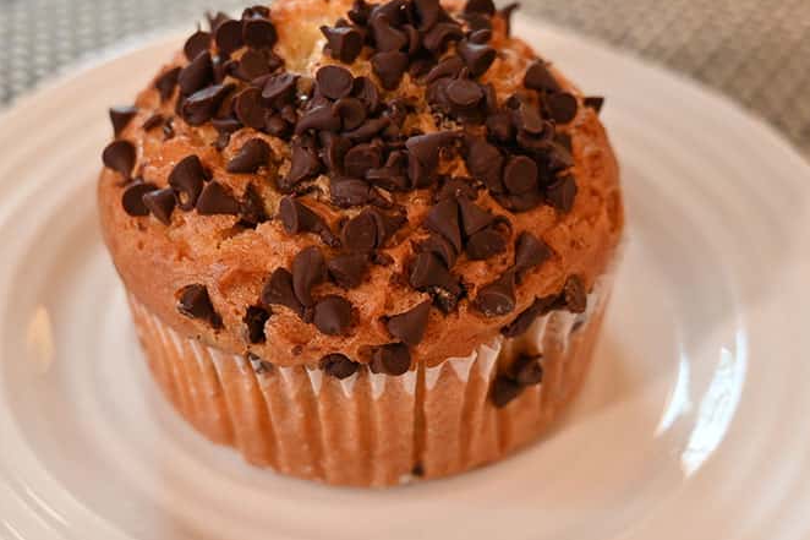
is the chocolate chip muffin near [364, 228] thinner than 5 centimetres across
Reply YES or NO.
NO
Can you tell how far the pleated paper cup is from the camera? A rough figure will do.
~27 centimetres
